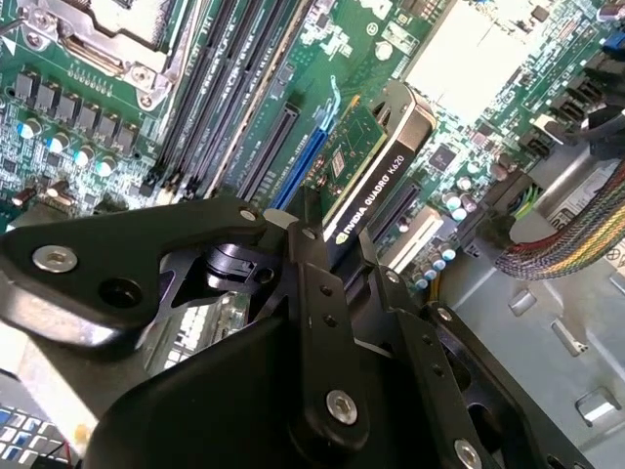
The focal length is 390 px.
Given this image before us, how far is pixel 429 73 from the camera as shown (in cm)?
19.1

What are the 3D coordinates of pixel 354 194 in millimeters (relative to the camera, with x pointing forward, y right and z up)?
(124, 14, 12)

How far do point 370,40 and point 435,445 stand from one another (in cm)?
17.8

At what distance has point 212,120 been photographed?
0.204 m

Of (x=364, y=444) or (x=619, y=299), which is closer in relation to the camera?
(x=364, y=444)

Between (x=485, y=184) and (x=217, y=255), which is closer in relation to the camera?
(x=217, y=255)

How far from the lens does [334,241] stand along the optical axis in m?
0.131

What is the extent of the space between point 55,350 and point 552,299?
0.198 metres

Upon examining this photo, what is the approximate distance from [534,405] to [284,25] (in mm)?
179

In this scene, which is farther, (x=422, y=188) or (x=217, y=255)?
(x=422, y=188)

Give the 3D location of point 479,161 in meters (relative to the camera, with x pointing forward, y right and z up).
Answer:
(0.218, 0.096, 0.041)

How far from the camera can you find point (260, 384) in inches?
2.70

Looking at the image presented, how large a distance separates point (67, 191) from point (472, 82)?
23.1cm

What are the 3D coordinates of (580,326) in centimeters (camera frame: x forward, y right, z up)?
(16.5, 11.6, -4.0)

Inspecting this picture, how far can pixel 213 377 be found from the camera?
0.065 m

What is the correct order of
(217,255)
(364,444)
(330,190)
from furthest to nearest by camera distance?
(330,190), (217,255), (364,444)

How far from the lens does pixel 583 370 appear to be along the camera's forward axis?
156 mm

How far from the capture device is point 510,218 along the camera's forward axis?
187 mm

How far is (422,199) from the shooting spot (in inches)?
9.06

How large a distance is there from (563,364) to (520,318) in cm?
3.3

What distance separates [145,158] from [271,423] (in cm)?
19.1

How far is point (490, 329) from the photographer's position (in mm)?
207

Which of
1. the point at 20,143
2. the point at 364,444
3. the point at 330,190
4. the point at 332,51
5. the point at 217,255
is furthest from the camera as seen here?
the point at 20,143
